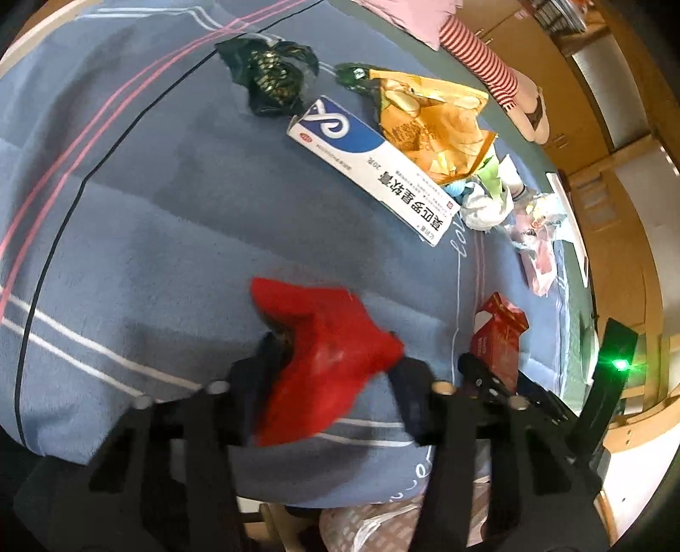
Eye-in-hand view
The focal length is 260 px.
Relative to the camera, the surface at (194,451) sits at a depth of 47 millimetres.
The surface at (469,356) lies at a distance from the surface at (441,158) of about 166 millimetres.
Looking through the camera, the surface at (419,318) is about 177 millimetres away.
